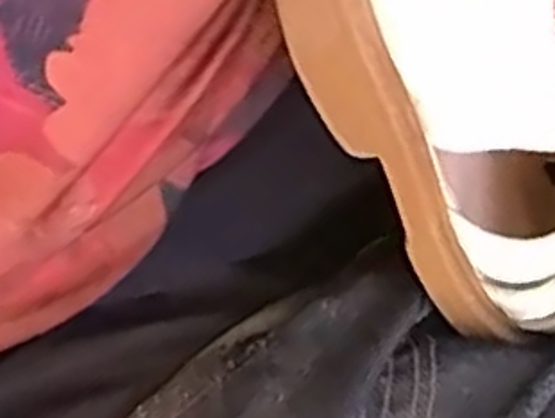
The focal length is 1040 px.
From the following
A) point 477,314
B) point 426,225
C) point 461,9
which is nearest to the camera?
point 461,9

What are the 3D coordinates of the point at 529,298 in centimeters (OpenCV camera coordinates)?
(7.2, 2.6, 29.4)

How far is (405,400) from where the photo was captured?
0.918ft

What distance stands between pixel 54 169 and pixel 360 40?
0.070m

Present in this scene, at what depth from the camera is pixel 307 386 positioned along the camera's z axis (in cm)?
28.1

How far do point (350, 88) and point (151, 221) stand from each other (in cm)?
7.0

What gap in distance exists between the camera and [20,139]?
214 millimetres

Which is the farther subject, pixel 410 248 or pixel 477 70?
pixel 410 248

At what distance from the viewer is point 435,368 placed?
0.285 meters

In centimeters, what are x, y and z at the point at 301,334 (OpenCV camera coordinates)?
(0.7, 3.4, 28.8)

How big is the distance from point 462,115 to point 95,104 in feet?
0.278

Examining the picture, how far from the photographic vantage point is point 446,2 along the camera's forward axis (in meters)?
0.221

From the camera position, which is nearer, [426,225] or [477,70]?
[477,70]

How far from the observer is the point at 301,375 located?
282 mm

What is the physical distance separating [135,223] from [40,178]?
0.054 meters

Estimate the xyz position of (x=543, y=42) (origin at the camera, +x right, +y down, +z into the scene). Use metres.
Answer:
(0.059, -0.037, 0.223)

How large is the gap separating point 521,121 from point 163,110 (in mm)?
84

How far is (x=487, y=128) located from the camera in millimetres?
244

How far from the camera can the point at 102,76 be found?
210mm

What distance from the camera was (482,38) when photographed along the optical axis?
0.224 m

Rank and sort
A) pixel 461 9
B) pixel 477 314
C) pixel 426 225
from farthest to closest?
pixel 477 314 → pixel 426 225 → pixel 461 9

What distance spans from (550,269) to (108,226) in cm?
12.2

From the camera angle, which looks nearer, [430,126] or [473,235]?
[430,126]
